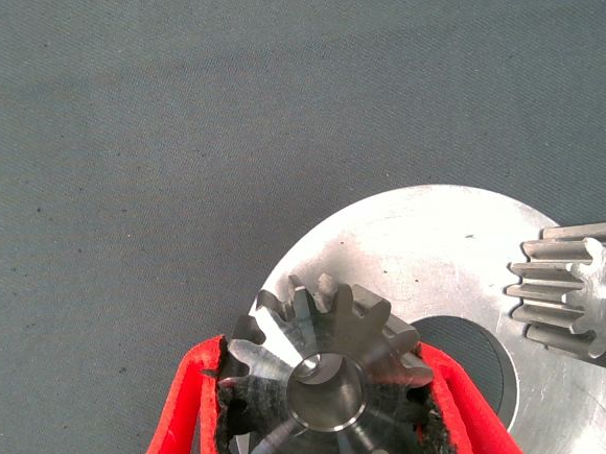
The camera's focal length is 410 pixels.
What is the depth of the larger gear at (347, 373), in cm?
8.4
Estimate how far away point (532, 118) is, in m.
0.147
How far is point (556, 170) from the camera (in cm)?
14.8
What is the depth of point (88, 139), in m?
0.136
